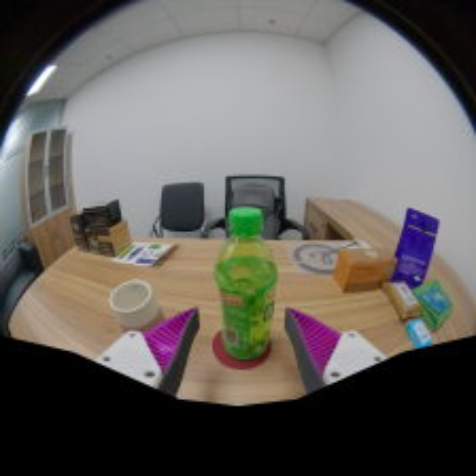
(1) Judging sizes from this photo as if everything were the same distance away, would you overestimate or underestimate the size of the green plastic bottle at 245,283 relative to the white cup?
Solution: overestimate
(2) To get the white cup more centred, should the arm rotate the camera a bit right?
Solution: no
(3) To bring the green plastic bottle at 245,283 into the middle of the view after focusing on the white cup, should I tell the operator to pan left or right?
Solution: right
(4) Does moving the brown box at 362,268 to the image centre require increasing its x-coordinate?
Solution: no
